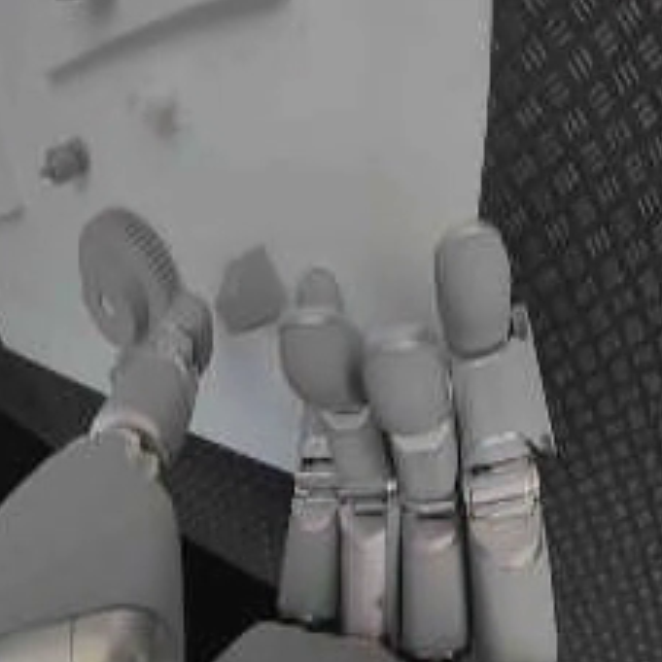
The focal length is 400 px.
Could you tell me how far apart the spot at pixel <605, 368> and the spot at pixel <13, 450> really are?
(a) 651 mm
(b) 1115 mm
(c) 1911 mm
(b) 1115 mm
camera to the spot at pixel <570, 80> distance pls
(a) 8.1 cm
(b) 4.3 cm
(a) 8.1 cm
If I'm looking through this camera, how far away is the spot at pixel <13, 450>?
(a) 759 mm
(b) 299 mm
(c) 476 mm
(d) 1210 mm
(a) 759 mm
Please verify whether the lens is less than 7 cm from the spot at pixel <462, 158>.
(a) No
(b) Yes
(a) No
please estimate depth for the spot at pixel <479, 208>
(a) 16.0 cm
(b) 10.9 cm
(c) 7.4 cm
(b) 10.9 cm
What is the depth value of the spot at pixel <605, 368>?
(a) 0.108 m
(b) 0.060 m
(a) 0.108 m
